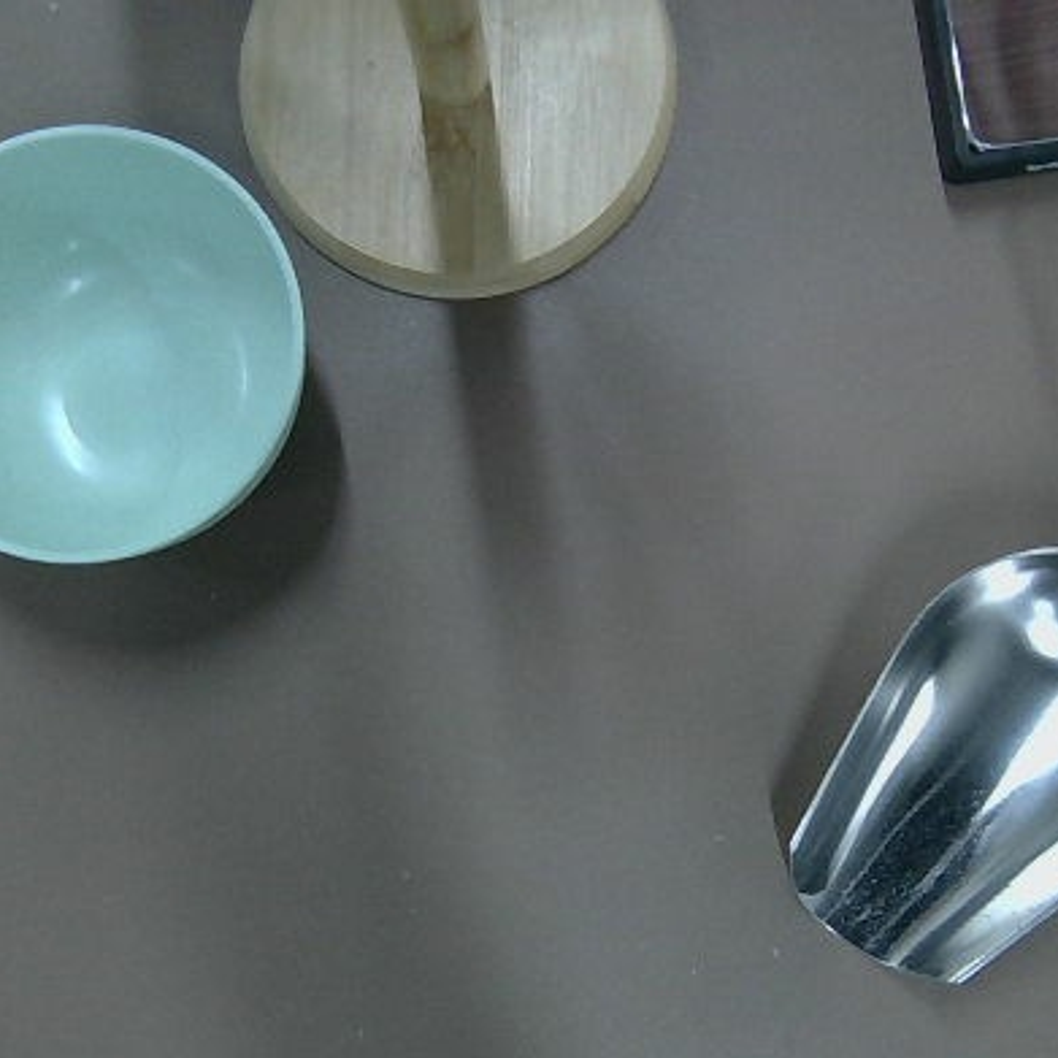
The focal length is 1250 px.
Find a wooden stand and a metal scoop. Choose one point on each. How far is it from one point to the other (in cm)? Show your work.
Wooden stand: pixel (458, 147), depth ≈ 42.4 cm
Metal scoop: pixel (1035, 729), depth ≈ 39.6 cm
Offset in the image plane ≈ 26.9 cm
Depth offset = 42.4 − 39.6 = 2.8 cm
Distance = √(offset in the image plane² + depth offset²) = √(26.9² + 2.8²) = 27.0 cm
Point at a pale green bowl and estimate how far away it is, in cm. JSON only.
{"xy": [85, 317], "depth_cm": 42.1}
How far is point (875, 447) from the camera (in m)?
0.427
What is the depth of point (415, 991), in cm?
41.9
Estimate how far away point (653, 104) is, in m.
0.426
